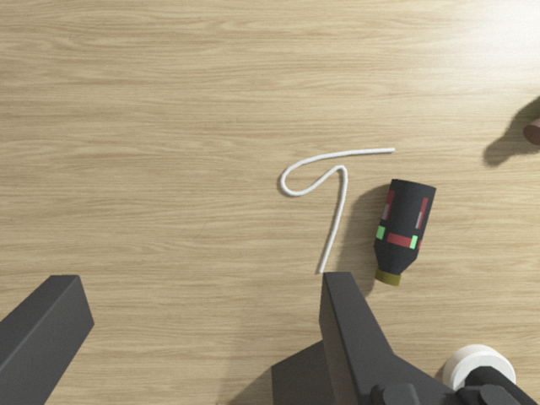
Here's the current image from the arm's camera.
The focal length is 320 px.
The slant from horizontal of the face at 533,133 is 90 degrees.
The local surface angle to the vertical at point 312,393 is 0 degrees.
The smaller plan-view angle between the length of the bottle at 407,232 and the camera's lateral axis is 76 degrees.
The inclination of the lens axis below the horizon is 85 degrees.
